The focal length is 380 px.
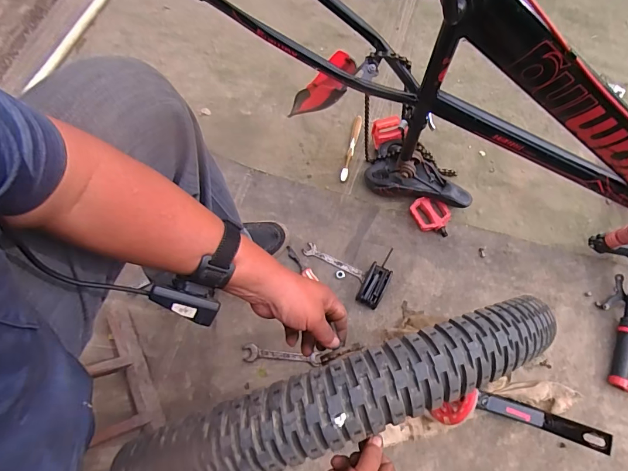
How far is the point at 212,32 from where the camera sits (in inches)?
41.19

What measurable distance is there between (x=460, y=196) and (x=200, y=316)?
0.560m

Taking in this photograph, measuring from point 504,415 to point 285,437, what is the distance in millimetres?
563

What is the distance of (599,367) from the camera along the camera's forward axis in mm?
666

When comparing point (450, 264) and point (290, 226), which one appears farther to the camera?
point (290, 226)

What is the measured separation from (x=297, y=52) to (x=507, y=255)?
1.820ft

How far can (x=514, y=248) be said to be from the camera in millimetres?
750

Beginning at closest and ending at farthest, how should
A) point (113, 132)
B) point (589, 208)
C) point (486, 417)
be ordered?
point (113, 132)
point (486, 417)
point (589, 208)

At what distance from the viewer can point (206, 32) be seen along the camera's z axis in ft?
3.439

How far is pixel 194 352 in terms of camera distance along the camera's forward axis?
2.552 feet

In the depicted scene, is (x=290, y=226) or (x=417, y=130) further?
(x=290, y=226)

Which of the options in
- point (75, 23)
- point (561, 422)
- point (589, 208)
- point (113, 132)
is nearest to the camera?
point (113, 132)

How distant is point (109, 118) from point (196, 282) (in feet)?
0.574

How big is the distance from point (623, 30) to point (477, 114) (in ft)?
2.252

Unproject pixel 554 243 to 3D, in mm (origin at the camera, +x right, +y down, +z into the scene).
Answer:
(510, 17, 749)

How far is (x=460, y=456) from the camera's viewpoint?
66.3 cm

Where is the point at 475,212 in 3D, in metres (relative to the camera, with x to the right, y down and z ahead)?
(0.352, -0.051, 0.791)

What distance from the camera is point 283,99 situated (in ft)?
3.069

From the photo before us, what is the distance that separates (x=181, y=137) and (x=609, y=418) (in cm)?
84.2

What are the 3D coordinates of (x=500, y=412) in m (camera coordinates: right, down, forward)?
(0.329, 0.310, 0.634)

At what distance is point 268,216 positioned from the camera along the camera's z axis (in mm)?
854

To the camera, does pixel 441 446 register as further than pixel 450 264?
No

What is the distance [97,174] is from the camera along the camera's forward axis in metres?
0.339
